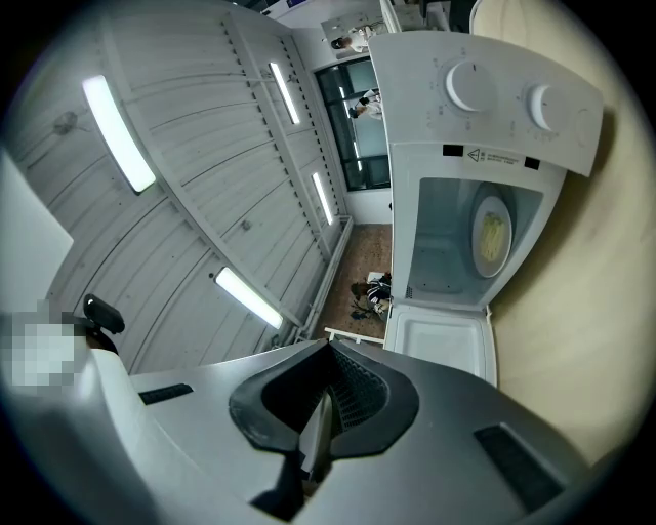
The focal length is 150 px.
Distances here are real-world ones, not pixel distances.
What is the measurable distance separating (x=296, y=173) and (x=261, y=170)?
730 mm

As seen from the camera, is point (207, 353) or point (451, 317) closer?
point (451, 317)

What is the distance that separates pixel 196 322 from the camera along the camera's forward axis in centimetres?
141.5

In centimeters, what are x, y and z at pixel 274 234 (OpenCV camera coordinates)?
(-93.5, -47.1, 252.5)

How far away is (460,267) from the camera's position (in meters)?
0.37

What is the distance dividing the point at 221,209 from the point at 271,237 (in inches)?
36.13

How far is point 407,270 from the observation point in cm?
26.9

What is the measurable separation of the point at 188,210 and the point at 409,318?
1.90 m

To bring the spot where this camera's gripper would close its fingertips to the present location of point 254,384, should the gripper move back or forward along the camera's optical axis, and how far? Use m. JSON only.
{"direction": "back", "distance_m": 0.056}

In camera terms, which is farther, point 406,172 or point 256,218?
point 256,218

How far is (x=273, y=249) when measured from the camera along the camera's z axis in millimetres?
2525

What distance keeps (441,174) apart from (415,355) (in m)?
0.34

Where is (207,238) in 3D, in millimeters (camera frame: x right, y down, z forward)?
(-1329, -258, 1428)

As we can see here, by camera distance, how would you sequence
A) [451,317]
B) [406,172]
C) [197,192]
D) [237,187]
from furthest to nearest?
[237,187] > [197,192] > [451,317] > [406,172]

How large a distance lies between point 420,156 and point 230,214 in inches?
87.82

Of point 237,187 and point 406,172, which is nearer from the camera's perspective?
point 406,172

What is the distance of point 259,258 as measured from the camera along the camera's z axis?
2292mm

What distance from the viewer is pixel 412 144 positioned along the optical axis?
0.12m

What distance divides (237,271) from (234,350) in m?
1.16

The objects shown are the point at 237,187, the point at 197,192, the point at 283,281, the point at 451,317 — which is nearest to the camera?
the point at 451,317

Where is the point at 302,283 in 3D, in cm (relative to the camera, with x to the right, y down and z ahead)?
(-56.6, 46.2, 327.1)

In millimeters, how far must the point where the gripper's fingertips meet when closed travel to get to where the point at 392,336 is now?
286

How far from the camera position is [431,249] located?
0.44 metres

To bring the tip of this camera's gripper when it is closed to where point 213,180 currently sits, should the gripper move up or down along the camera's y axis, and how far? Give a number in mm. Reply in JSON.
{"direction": "up", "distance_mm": 1048}

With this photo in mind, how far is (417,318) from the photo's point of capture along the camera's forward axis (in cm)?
32.5

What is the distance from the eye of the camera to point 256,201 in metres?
2.16

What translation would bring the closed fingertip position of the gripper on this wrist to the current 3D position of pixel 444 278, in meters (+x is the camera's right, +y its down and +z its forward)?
(0.326, -0.008, 0.264)
